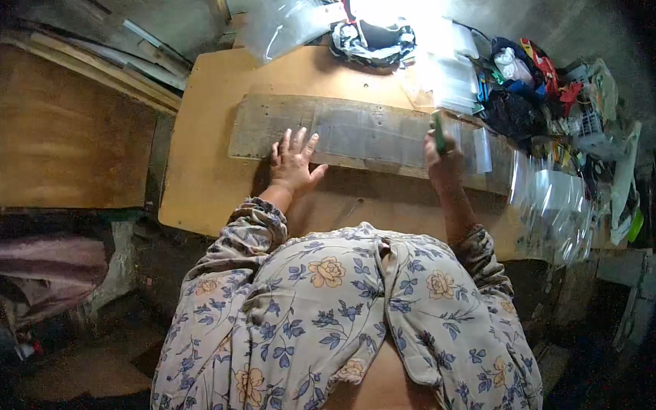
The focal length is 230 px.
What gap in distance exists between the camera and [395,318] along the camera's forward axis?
187 mm

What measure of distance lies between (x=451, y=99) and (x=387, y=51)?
0.672 ft

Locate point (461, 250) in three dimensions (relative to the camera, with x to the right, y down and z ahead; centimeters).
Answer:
(21.5, 7.3, 32.4)

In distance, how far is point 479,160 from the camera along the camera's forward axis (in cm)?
46.1

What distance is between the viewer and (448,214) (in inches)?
14.11

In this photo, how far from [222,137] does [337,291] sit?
1.571ft

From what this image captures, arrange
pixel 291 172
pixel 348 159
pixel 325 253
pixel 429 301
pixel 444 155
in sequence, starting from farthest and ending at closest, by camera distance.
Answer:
pixel 348 159, pixel 291 172, pixel 444 155, pixel 325 253, pixel 429 301

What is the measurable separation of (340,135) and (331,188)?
0.114 meters

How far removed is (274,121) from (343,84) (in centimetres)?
19.5

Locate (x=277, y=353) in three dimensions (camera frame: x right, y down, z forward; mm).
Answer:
(-38, 117, 153)

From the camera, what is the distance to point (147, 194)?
1613 millimetres

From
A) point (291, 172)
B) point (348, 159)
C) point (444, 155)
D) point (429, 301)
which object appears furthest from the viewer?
point (348, 159)

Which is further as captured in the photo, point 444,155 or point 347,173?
point 347,173

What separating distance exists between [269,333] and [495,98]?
28.69 inches

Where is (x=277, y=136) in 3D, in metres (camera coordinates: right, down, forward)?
(-0.111, -0.151, 0.487)

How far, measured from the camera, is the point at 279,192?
1.363ft

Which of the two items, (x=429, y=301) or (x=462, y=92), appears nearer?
(x=429, y=301)

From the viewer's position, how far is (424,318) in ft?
0.603

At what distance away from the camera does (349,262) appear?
0.227m

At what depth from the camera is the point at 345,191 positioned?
49.1cm

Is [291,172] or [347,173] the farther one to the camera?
[347,173]

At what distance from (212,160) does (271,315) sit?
44.4 centimetres

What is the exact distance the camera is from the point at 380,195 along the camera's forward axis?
1.568 ft
